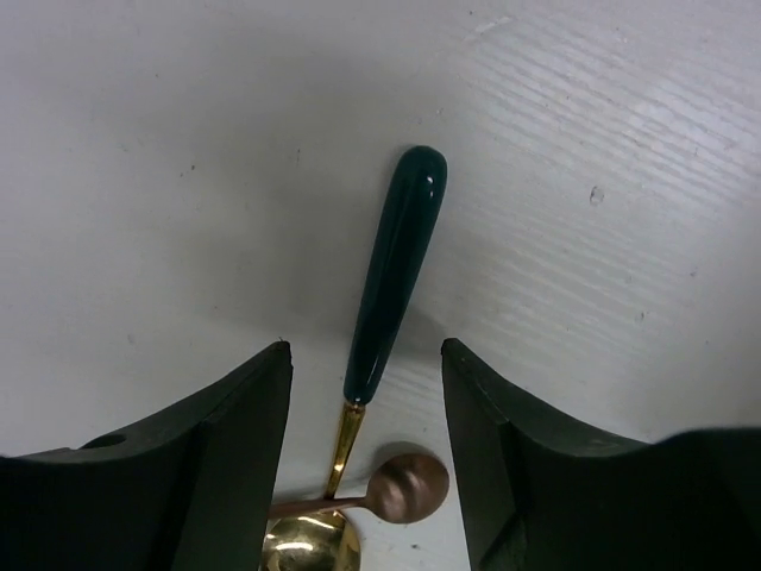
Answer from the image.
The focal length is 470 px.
The side of the gripper that the copper spoon at column 408, row 488 is on is the right.
The separation between the fingertips and the green handle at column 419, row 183 measures 0.05 metres.
